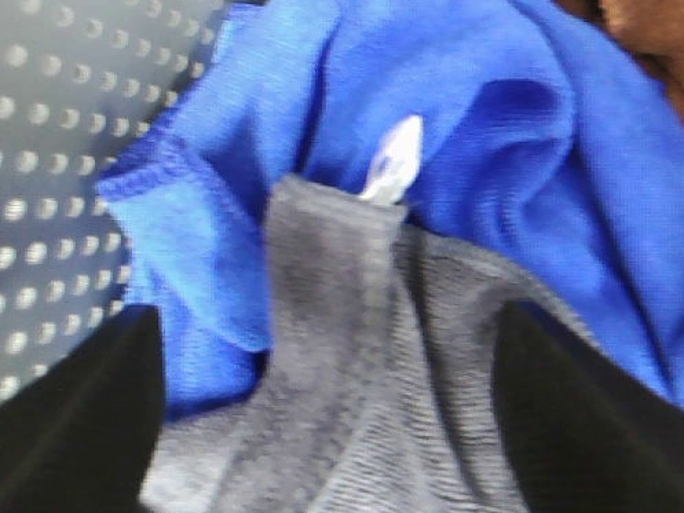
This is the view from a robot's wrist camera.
> How far left/right must the TCP travel to sit in line with the perforated grey basket located at (57, 0)? (Unit: millimetres)
left: 53
> Identify whether the bright blue cloth located at (560, 161) is left or right of the gripper in the image.
right
> After going 30 mm forward, am I still short of the bright blue cloth located at (560, 161)? Return a boolean.
True
> Advance the TCP 90 mm along its approach direction: would it remain short of the perforated grey basket located at (57, 0)? Return a boolean.
False
> in gripper-cam coordinates, is the perforated grey basket located at (57, 0) an up move or a down move?
up
> Based on the wrist camera, what up or down move of the end effector aligns it with the bright blue cloth located at (560, 161)? (Unit: millimetres)
up: 15
